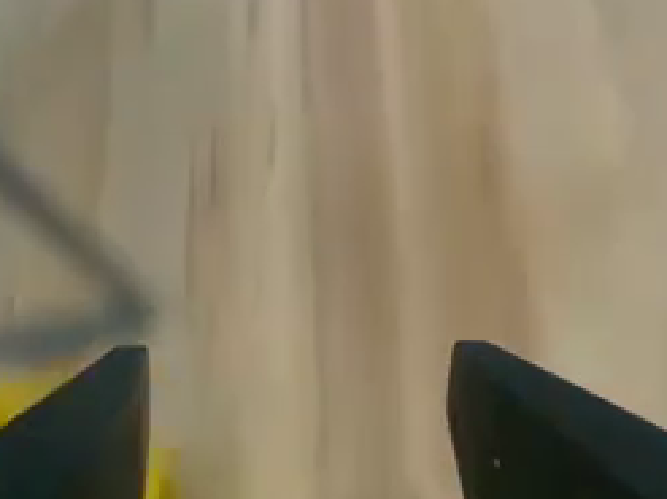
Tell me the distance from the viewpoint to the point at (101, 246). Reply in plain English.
0.375 metres or so.
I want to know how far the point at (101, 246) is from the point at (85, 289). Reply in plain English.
I'd say 0.021 metres.
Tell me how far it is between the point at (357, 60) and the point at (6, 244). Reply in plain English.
~0.180 metres
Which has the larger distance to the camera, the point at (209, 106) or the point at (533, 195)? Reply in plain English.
The point at (209, 106).
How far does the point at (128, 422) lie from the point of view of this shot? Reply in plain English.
Its depth is about 0.085 metres.
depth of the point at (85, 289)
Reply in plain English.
Its depth is about 0.366 metres.
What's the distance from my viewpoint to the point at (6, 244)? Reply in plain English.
The point at (6, 244) sits about 0.390 metres away.
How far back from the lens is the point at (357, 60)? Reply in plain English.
It's about 0.386 metres away.
